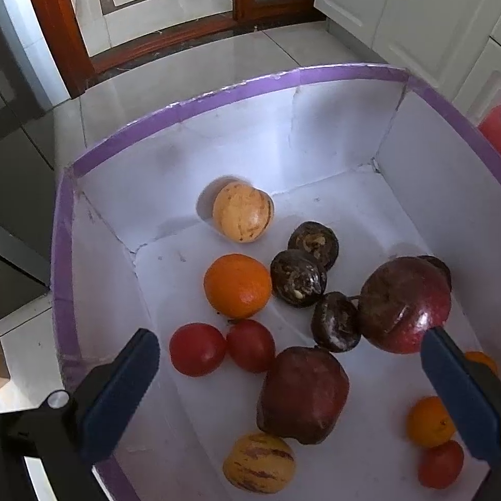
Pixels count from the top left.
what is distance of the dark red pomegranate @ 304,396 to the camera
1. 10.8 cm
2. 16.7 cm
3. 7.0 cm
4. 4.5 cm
2.

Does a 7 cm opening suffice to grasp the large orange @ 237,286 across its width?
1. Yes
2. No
1.

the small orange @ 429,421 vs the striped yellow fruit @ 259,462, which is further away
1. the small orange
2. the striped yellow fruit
1.

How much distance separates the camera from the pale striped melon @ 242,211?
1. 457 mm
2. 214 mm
2.

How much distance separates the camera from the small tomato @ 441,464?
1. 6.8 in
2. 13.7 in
1.

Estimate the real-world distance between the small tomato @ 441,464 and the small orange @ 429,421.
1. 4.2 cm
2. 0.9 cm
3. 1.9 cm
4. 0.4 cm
1.

